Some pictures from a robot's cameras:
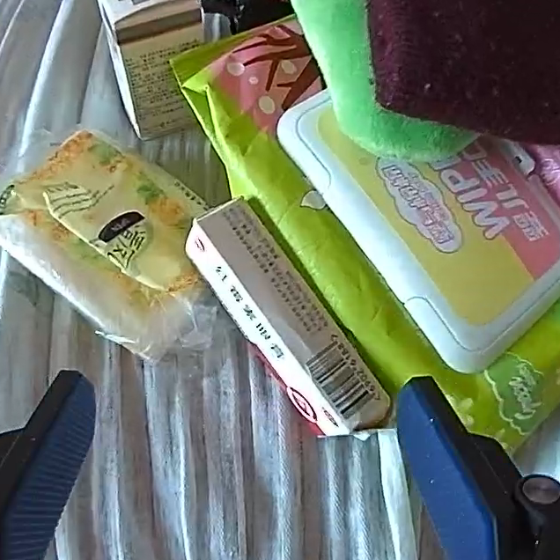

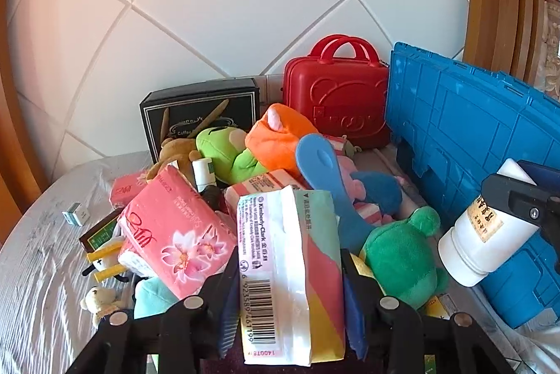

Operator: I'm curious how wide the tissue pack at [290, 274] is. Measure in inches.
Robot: 1.6 in
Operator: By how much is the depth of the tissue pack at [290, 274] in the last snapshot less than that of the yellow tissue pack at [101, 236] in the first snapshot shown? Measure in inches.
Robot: 2.9 in
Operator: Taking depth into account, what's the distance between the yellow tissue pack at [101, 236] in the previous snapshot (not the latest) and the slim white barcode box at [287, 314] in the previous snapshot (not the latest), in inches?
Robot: 2.4 in
